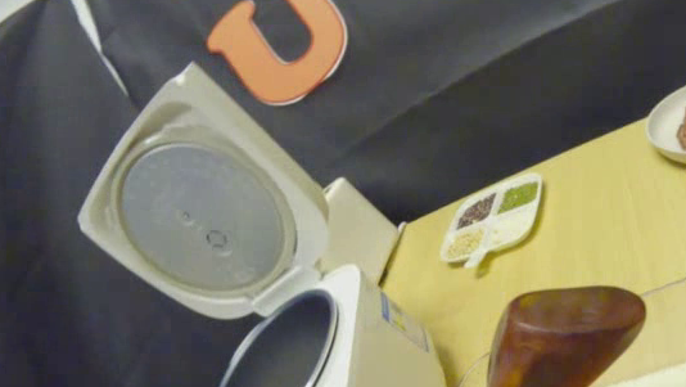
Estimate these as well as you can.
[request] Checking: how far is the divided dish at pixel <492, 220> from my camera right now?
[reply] It's 52.5cm away.
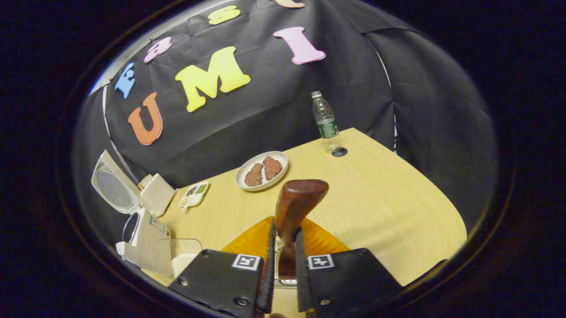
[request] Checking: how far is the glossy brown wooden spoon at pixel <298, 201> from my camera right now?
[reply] It's 8.4cm away.
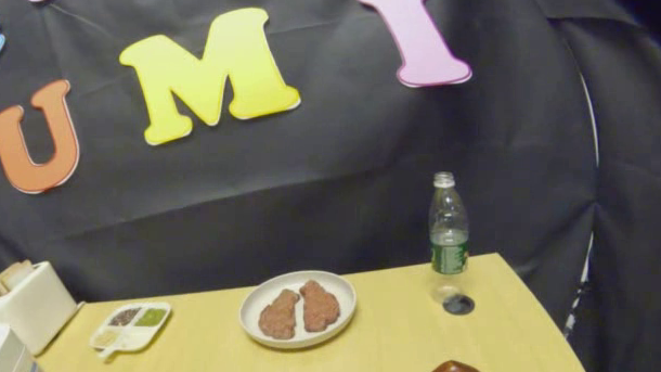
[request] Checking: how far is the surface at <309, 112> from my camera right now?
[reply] It's 71.8cm away.
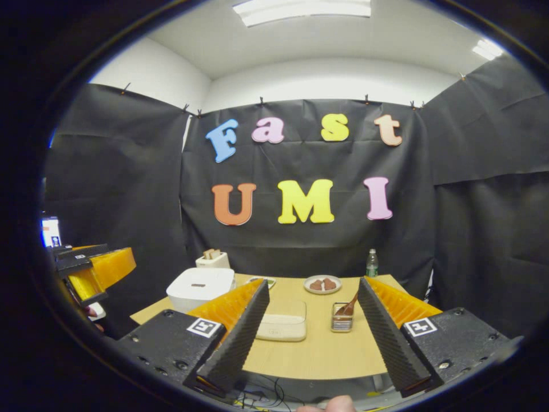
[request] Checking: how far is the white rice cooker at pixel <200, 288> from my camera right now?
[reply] It's 53.1cm away.
